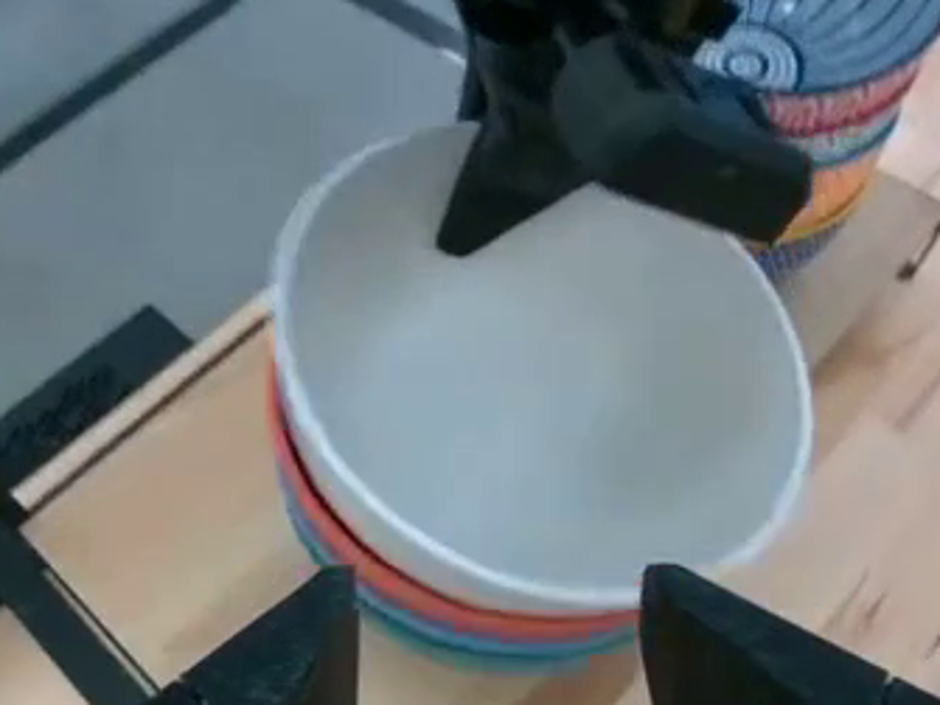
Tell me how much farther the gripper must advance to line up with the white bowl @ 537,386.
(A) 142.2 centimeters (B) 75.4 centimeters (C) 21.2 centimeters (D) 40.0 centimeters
C
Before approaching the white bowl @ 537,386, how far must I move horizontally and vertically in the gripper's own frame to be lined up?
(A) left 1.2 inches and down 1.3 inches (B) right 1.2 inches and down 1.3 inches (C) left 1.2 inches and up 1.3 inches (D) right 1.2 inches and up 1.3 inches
B
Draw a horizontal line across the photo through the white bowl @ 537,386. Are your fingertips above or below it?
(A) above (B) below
B
